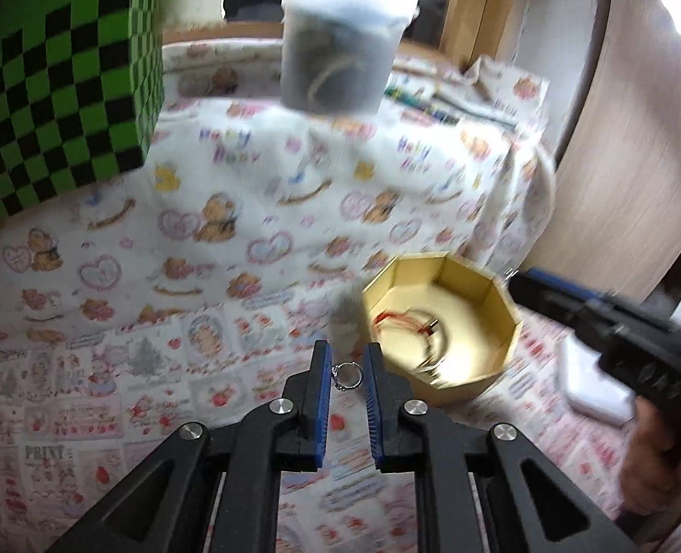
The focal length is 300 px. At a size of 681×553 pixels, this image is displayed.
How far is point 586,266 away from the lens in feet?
0.92

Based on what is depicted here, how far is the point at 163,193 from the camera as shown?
5.70 inches

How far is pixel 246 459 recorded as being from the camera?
0.06 metres

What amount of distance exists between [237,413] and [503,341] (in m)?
0.21

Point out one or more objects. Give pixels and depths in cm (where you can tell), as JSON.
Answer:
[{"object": "corded bracelet", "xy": [400, 320]}, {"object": "gold octagonal cardboard box", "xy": [440, 332], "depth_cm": 23.7}]

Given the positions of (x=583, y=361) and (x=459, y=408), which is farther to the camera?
(x=583, y=361)

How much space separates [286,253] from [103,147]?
0.15 m

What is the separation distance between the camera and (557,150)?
28.2cm

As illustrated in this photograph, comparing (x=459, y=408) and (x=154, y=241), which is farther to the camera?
(x=459, y=408)

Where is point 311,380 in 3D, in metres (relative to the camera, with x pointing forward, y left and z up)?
(0.093, 0.010, -0.034)

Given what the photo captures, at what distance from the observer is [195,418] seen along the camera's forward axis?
166 mm

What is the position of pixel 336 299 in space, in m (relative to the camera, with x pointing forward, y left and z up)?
(0.258, 0.003, -0.020)

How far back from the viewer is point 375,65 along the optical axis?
6.25 inches

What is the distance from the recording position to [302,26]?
13.4 centimetres

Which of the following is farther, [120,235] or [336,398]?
[336,398]

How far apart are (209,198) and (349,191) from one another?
0.329ft

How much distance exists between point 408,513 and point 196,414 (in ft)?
0.51

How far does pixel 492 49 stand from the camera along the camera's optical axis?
0.885 feet
